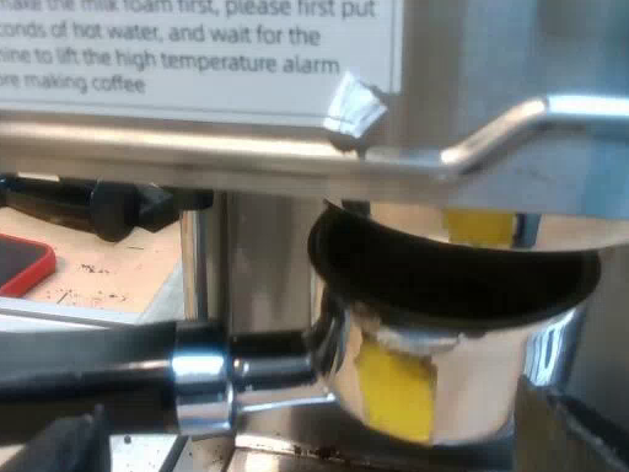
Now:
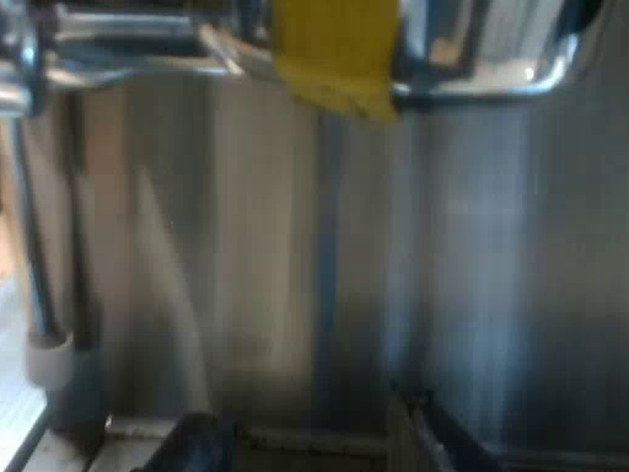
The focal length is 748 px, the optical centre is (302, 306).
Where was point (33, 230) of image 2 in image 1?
[203, 300]
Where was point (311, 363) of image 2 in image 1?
hidden
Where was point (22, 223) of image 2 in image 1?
[197, 295]
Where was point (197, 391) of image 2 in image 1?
[306, 418]
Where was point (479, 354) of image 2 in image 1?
hidden
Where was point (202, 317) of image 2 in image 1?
hidden
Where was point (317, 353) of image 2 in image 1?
hidden
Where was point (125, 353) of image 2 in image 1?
hidden
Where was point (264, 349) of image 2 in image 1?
hidden
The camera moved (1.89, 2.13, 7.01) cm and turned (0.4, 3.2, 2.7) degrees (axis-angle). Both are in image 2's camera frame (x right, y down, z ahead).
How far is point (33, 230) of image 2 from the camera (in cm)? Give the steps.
Match in image 1: (203, 300)
Lens distortion: small
With the camera's turn undone = (203, 300) rotated by (-0.4, -3.2, -2.7) degrees = (160, 311)
Shift in x = 160 - 33 = 127 px
Pixels from centre = 160 - 302 = -142 px
Depth = (focal length * move right - pixels from centre * move ahead) / shift = (748 * 1.89 - (-142) * 7.01) / 127 = (1413.72 - (-995.42)) / 127 = 2409.14 / 127 = 19.0 cm
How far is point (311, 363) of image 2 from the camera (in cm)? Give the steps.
Match in image 1: hidden, so can't triangulate
Depth by eye ~ 21.3 cm
